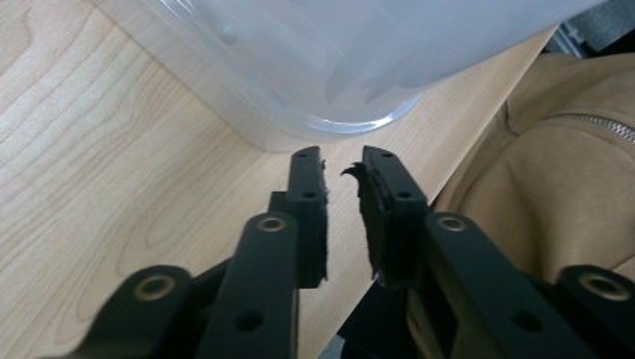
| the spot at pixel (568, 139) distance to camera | 23.4 centimeters |
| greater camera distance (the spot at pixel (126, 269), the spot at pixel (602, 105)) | The spot at pixel (602, 105) |
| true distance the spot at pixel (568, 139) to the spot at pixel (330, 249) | 19.0 centimeters |
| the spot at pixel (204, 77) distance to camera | 19.5 centimeters |
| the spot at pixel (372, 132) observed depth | 22.9 centimeters |
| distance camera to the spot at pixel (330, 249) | 21.8 centimeters |
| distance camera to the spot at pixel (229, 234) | 20.0 centimeters |
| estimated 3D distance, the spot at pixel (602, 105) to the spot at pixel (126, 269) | 33.9 centimeters |
